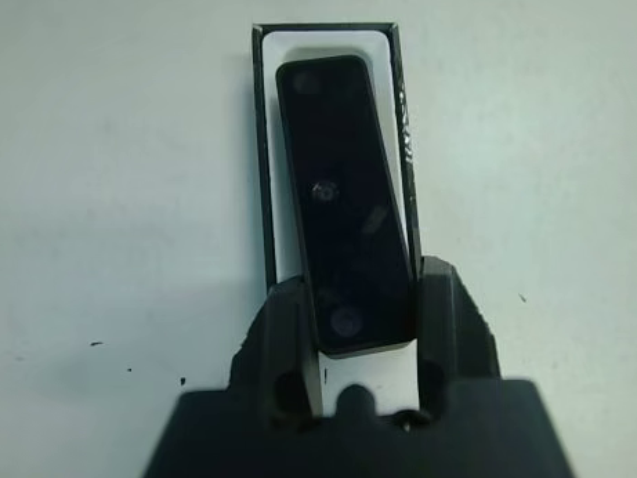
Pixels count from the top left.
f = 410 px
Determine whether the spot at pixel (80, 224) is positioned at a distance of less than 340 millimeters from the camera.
yes
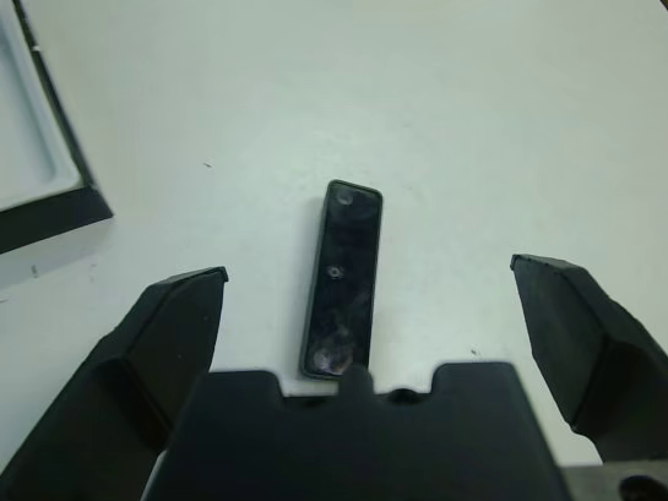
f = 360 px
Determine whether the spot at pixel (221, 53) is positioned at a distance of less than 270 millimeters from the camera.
yes
